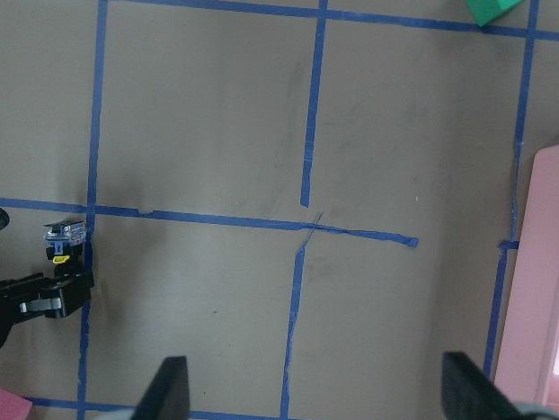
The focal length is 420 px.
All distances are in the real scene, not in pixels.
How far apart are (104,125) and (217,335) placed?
0.899 ft

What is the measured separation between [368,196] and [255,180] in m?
0.13

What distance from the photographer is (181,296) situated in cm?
48.6

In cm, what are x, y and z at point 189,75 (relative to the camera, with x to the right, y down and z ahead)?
(-10.1, -15.0, 46.9)

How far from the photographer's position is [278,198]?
0.48 meters

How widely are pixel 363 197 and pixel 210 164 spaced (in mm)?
179

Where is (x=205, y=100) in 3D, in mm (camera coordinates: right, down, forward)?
(-83, -123, 471)

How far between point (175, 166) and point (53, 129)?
0.14 meters

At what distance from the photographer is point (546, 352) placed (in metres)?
0.40

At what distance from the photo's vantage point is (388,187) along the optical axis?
478 millimetres

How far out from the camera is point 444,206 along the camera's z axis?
479mm

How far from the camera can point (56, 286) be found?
0.40m

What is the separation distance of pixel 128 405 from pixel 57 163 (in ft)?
0.97

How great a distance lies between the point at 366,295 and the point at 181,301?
0.709ft

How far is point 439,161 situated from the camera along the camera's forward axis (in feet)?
1.56

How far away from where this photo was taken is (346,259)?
483 millimetres

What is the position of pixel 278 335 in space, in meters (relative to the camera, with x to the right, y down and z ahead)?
(-0.002, 0.147, 0.489)

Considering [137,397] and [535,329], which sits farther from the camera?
[137,397]

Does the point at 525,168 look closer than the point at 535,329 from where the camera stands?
No

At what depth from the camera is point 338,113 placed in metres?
0.47

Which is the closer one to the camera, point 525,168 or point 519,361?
point 519,361
